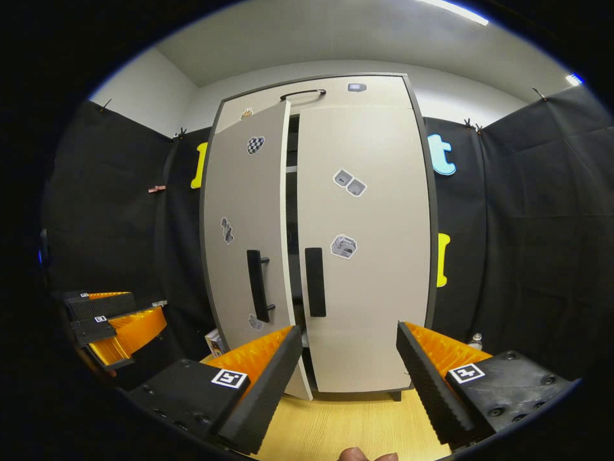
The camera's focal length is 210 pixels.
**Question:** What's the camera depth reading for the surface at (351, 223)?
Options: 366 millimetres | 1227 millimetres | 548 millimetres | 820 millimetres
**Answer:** 366 millimetres

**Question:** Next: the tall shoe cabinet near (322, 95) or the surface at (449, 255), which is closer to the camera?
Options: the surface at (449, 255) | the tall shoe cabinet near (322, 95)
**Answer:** the tall shoe cabinet near (322, 95)

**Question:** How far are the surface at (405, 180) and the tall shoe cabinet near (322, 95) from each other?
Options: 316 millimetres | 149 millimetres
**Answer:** 316 millimetres

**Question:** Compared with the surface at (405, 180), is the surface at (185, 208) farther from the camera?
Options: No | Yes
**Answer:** Yes

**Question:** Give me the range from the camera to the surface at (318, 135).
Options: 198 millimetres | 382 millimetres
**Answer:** 382 millimetres

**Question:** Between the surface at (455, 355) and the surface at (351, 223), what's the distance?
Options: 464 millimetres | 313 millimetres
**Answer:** 313 millimetres

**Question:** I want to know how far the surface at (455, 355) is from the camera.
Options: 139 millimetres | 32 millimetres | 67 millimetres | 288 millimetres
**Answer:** 67 millimetres

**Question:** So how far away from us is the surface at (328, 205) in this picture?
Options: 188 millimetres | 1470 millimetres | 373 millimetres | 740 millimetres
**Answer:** 373 millimetres

